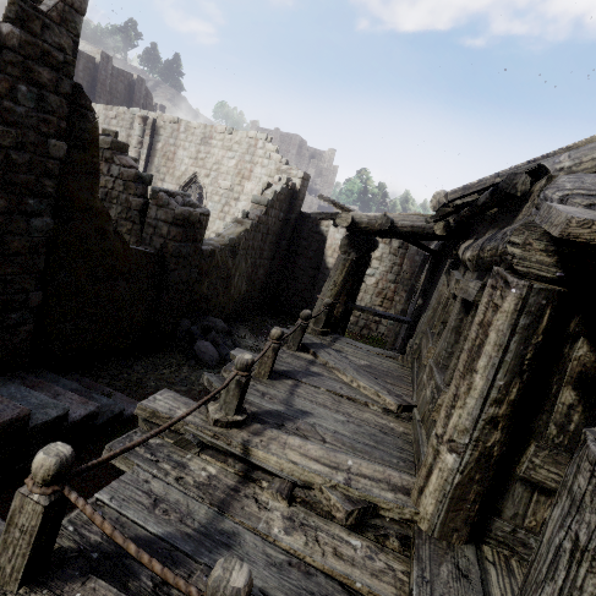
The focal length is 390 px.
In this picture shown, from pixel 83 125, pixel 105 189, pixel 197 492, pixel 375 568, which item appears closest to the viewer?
pixel 375 568

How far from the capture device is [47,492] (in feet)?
6.53

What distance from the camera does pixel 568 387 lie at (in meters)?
3.39

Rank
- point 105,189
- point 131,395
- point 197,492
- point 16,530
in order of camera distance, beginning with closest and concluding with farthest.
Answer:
point 16,530 < point 197,492 < point 131,395 < point 105,189

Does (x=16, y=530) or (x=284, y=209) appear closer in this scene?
(x=16, y=530)

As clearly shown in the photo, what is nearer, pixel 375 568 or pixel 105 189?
pixel 375 568

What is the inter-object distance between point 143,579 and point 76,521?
2.09 feet

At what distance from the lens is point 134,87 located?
106 ft

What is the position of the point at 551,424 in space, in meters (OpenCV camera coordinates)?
(2.05, 1.02, 3.41)

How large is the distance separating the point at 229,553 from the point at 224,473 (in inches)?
35.2

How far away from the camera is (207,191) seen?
21.5 metres

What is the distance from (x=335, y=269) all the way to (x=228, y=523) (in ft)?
19.6

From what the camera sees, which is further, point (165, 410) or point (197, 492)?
point (165, 410)

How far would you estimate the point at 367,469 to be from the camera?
3.89 meters

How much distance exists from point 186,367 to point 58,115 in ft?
23.3

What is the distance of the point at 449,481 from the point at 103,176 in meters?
12.7

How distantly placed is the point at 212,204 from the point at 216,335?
11.0 meters

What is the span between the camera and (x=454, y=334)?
5.03m

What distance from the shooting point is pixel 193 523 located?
3022 millimetres

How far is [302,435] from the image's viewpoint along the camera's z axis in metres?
4.45

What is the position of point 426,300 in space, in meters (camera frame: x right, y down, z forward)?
(3.17, 0.03, 10.07)

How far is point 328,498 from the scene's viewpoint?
3.54 m

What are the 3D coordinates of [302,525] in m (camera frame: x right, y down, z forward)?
(0.03, 1.88, 3.35)
